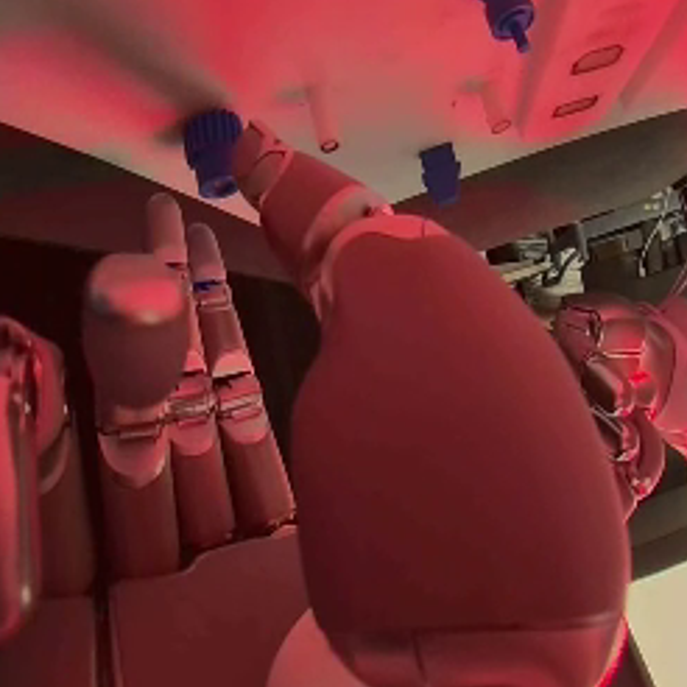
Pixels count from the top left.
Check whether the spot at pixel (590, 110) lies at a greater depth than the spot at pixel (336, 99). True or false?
true
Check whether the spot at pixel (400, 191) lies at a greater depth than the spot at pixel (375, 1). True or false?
true
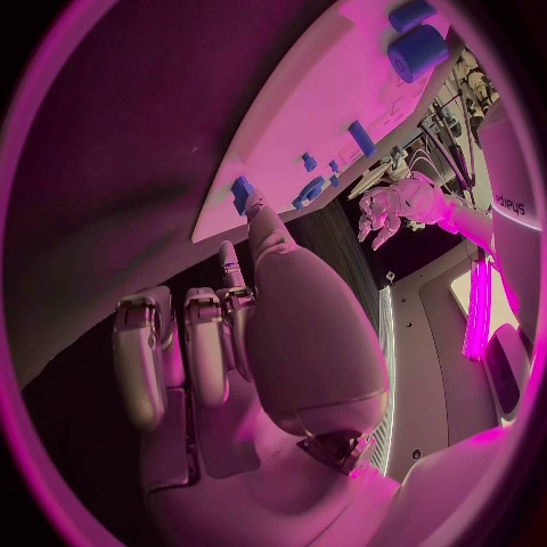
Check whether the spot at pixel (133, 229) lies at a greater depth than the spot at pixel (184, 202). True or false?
false
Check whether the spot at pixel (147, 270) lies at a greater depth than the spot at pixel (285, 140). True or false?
true
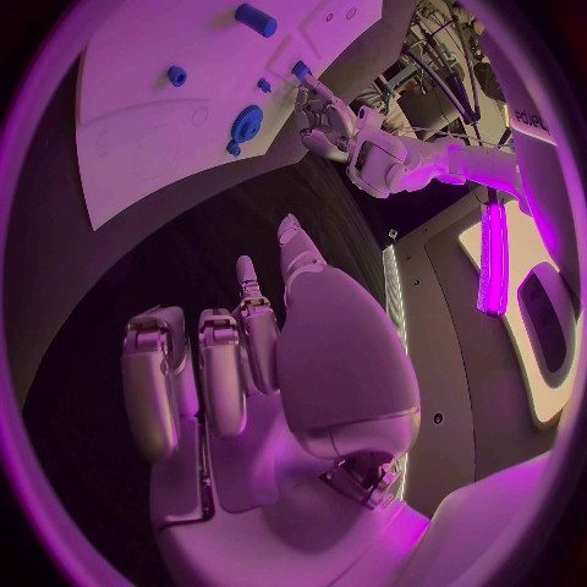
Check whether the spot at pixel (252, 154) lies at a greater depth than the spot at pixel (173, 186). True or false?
true
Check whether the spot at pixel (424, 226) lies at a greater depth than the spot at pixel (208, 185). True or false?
true
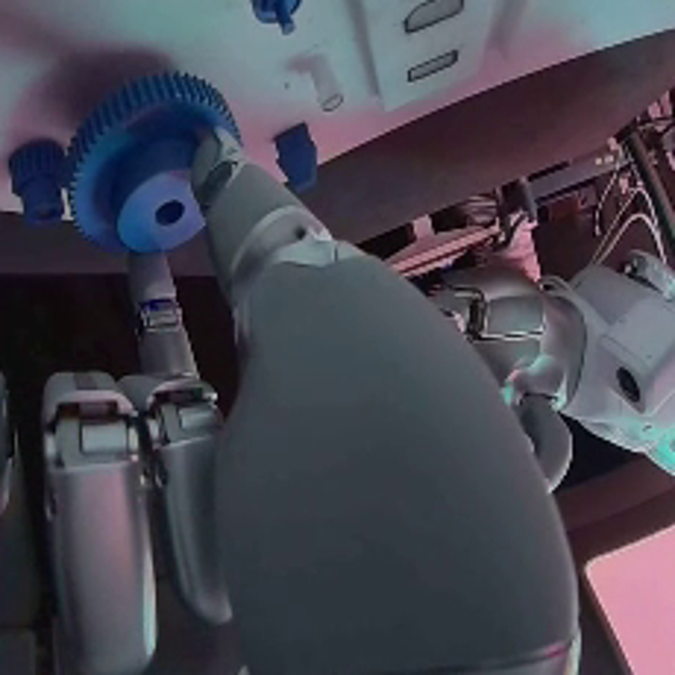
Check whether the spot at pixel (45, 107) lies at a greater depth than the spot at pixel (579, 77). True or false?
false
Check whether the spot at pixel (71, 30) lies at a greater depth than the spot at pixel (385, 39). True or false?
false
